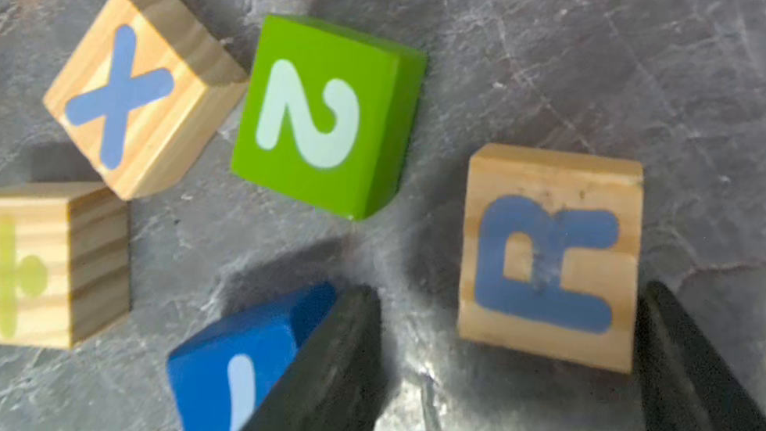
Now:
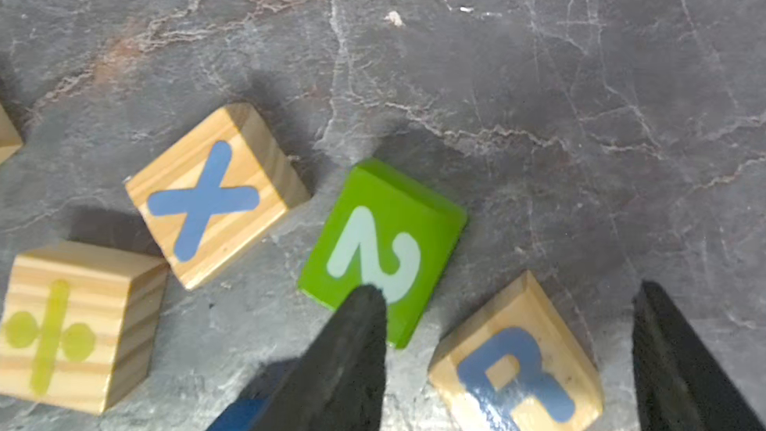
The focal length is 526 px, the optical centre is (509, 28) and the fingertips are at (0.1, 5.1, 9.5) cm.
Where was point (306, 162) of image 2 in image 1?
[240, 42]
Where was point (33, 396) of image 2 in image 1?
[4, 340]
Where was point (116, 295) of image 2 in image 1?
[56, 219]
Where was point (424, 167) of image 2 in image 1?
[367, 14]
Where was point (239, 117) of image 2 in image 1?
out of view
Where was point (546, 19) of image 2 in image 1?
out of view
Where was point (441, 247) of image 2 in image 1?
[382, 89]
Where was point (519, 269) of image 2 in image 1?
[502, 109]
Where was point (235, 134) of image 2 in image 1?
[135, 14]
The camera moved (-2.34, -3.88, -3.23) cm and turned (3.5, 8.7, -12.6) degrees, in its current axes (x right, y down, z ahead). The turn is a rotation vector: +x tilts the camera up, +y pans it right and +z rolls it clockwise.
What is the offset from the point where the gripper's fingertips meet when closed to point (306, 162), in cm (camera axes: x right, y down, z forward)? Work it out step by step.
Match in image 1: (240, 42)
Lens distortion: small
Corrected for the turn = (240, 42) rotated by (-3.5, -8.7, 12.6) degrees = (131, 3)
Disparity in x = 131 − 306 = -175 px
Pixels from centre = 131 − 509 = -378 px
Depth = (focal length × move right − pixels from centre × move ahead) / disparity = (526 × (-2.34) − (-378) × (-3.23)) / (-175) = (-1230.84 − 1220.94) / (-175) = -2451.78 / (-175) = 14.0 cm
Right of the camera ≈ -5.4 cm
Down from the camera ≈ 3.3 cm
From the fingertips = (right, down, depth) − fingertips = (-5.4, 3.3, 14.0) − (0.1, 5.1, 9.5) = (-5.5, -1.8, 4.5) cm
Between the fingers? no
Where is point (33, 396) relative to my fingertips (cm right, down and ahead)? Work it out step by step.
Match in image 1: (4, 340)
Lens distortion: small
Corrected for the turn = (4, 340) rotated by (-3.5, -8.7, 12.6) degrees = (-282, 295)
Disparity in x = -282 − 33 = -315 px
Pixels from centre = -282 − 509 = -791 px
Depth = (focal length × move right − pixels from centre × move ahead) / disparity = (526 × (-2.34) − (-791) × (-3.23)) / (-315) = (-1230.84 − 2554.93) / (-315) = -3785.77 / (-315) = 12.0 cm
Right of the camera ≈ -10.9 cm
Down from the camera ≈ 7.9 cm
From the fingertips = (right, down, depth) − fingertips = (-10.9, 7.9, 12.0) − (0.1, 5.1, 9.5) = (-11.0, 2.8, 2.5) cm
Between the fingers? no
